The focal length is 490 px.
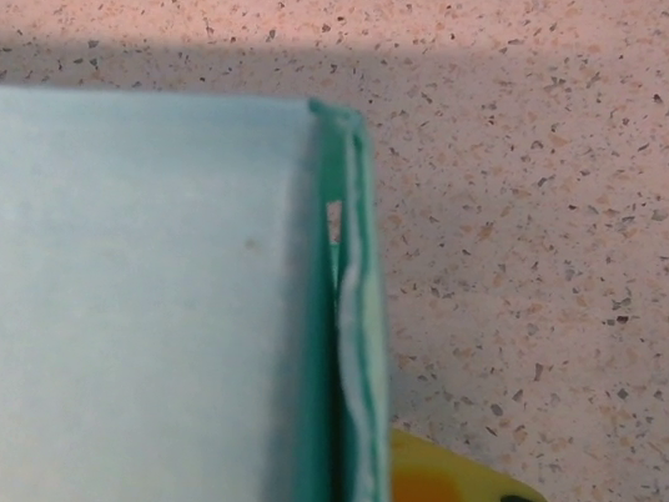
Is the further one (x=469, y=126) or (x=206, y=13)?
(x=206, y=13)

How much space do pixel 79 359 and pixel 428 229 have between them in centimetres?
10.2

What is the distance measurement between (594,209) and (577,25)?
6.7cm

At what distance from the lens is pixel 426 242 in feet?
0.490

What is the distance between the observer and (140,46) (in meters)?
0.187

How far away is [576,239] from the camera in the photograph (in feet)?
0.474

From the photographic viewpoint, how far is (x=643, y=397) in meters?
0.129

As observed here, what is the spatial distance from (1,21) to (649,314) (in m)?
0.260

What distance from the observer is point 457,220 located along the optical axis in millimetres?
150

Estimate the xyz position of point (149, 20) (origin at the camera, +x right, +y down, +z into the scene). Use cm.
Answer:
(-7.3, -9.0, 19.1)

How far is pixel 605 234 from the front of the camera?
0.472 feet

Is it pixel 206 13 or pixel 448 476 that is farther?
pixel 206 13

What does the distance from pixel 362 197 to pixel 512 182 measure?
4.6cm

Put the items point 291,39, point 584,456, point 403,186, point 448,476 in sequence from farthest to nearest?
1. point 291,39
2. point 403,186
3. point 584,456
4. point 448,476

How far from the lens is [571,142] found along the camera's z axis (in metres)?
0.154

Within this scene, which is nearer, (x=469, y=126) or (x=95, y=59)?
(x=469, y=126)

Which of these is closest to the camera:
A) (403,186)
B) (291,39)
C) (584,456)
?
(584,456)

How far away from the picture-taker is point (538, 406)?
0.131 m

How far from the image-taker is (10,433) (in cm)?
8.1

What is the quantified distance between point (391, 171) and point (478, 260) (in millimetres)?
39

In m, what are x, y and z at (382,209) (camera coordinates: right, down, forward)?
(0.015, -0.013, 0.154)

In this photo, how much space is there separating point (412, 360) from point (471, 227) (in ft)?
0.144

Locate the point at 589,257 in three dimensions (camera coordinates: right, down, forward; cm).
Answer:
(7.4, 0.2, 14.2)
